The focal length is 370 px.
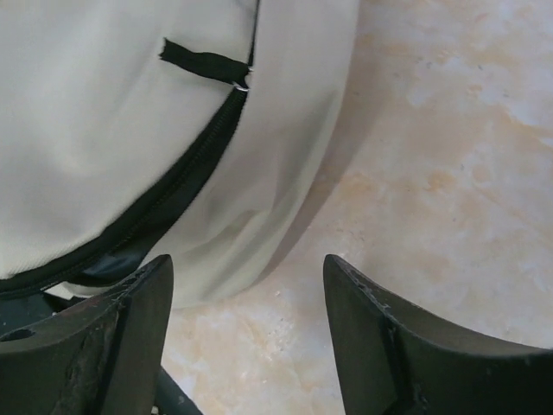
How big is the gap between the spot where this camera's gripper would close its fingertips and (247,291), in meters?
0.10

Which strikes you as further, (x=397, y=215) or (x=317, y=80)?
(x=397, y=215)

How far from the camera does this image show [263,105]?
0.16m

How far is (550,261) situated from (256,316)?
0.17 m

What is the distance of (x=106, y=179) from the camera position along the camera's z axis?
14.9cm

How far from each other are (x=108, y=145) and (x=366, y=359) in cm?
13.1

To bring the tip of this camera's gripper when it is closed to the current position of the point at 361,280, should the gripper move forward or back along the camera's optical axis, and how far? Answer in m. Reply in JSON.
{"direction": "back", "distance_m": 0.035}

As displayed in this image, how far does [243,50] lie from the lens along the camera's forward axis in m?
0.17

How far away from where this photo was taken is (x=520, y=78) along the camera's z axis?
0.711ft

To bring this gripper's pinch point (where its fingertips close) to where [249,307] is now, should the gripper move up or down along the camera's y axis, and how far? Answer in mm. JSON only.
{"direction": "down", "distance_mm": 44}

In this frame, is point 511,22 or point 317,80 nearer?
point 317,80

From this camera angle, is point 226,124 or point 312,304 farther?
point 312,304

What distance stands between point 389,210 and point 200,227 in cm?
11.7

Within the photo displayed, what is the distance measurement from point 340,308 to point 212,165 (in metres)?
0.07

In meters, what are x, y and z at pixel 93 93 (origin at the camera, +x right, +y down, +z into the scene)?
(-0.085, -0.053, 0.169)

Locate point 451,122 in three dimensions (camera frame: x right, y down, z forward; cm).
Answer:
(10.3, -5.0, 22.4)

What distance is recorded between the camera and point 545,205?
0.20 meters

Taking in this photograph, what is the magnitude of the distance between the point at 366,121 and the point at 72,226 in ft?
0.59

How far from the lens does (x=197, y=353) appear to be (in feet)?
0.82

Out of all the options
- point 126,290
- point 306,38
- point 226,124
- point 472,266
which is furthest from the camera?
point 472,266

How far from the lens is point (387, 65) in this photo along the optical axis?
24.0cm

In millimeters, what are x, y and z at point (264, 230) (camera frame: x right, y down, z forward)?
(-7, 13, 209)

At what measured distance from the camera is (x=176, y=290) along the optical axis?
0.717 feet

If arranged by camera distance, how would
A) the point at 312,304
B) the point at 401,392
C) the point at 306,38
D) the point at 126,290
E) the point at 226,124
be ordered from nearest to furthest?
the point at 401,392
the point at 126,290
the point at 226,124
the point at 306,38
the point at 312,304

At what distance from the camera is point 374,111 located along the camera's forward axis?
0.24 metres

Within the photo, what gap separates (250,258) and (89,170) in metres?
0.10

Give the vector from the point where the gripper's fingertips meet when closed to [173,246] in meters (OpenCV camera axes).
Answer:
(-0.035, -0.004, 0.016)
